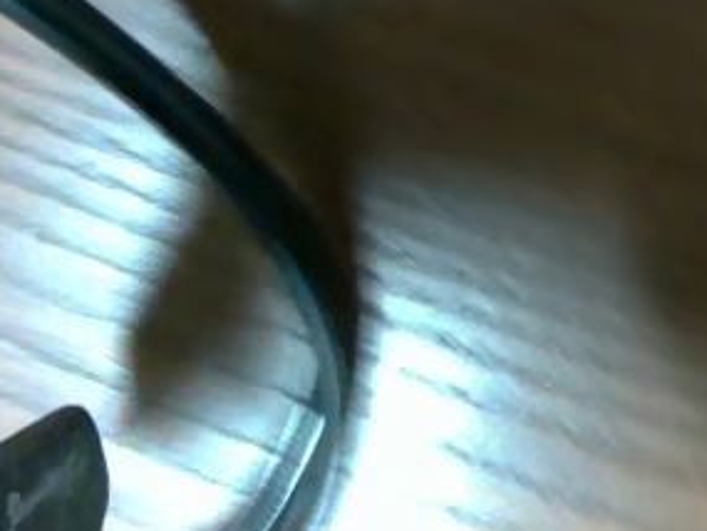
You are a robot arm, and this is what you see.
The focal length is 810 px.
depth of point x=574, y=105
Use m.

0.080

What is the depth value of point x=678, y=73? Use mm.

76

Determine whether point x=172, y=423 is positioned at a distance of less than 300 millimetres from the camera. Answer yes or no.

yes

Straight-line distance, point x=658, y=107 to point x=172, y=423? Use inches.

2.8

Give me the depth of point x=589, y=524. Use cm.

10.2

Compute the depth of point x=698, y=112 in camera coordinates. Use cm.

7.7

